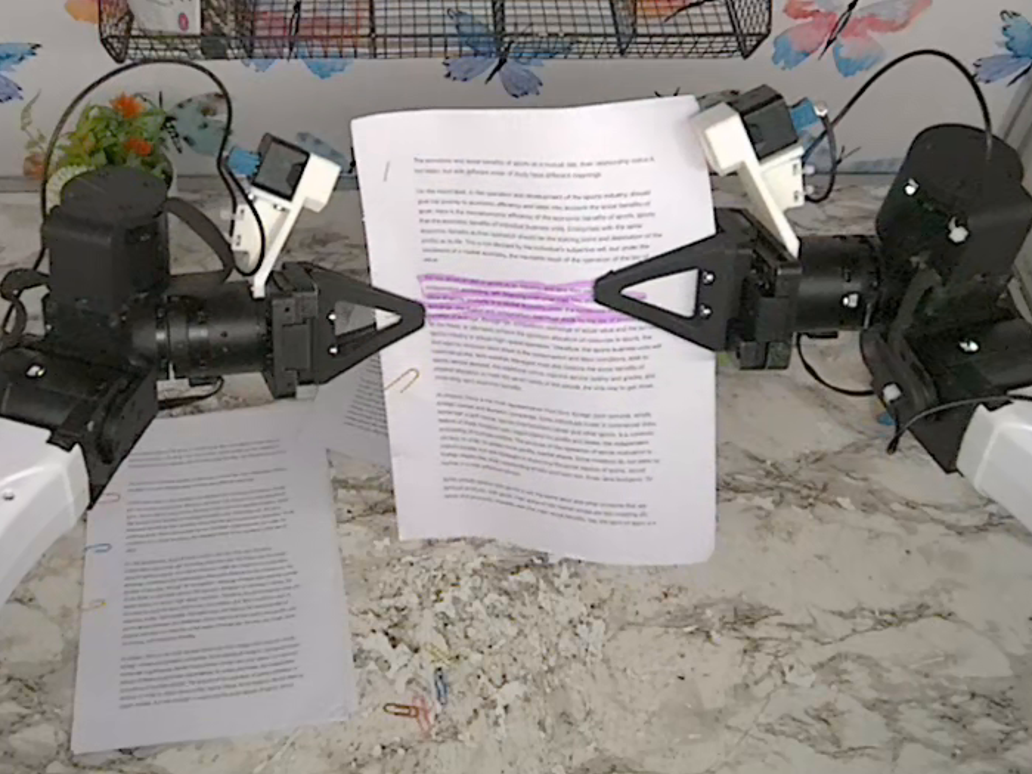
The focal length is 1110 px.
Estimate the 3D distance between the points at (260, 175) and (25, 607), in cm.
49.3
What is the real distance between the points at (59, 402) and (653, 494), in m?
0.366
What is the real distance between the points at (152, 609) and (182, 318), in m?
0.386
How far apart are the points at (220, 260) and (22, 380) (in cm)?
12.1
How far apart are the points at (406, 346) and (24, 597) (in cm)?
45.5
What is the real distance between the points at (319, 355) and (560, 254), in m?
0.154
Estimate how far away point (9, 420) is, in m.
0.554
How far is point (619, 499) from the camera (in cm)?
70.3
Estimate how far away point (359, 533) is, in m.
0.966
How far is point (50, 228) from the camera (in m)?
0.575
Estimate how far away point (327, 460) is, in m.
1.010
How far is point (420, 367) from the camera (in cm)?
71.1
